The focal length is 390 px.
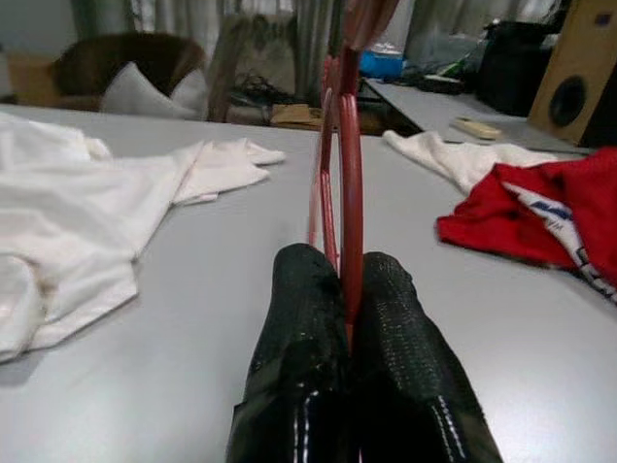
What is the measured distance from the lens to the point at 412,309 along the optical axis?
6.9cm

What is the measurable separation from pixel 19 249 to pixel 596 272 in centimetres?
52.9

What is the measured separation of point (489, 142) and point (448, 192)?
1.096ft

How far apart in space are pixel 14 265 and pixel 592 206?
0.53 metres

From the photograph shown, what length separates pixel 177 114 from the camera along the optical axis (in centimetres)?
122.8

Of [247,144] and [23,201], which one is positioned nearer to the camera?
[23,201]

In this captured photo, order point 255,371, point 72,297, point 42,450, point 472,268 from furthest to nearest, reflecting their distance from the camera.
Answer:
1. point 472,268
2. point 72,297
3. point 42,450
4. point 255,371

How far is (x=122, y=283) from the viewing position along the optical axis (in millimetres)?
316

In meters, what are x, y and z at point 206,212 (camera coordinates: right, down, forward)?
(-0.115, -0.021, 0.445)

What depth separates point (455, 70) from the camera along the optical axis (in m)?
1.36

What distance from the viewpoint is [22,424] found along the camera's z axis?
0.21 meters

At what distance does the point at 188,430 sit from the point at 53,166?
1.054 ft

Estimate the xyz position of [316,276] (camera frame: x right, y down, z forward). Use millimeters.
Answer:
(1, 9, 75)

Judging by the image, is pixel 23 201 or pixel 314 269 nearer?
pixel 314 269

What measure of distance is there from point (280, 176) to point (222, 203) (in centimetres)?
11.9

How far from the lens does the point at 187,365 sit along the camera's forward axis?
26.0 centimetres

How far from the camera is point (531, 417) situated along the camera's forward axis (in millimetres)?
251

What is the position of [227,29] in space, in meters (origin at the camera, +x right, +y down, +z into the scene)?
(-0.260, -0.649, 1.261)

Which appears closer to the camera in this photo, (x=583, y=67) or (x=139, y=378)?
(x=139, y=378)

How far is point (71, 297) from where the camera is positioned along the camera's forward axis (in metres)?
0.29

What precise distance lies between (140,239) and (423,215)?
328mm

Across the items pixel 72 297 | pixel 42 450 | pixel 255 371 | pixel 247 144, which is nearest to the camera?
pixel 255 371

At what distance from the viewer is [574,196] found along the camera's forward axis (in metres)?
0.42
